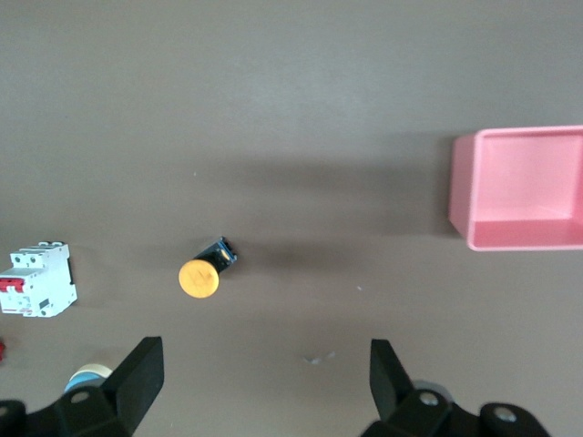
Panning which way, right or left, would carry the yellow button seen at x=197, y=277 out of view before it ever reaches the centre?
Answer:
right
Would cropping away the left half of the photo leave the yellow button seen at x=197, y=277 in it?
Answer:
no
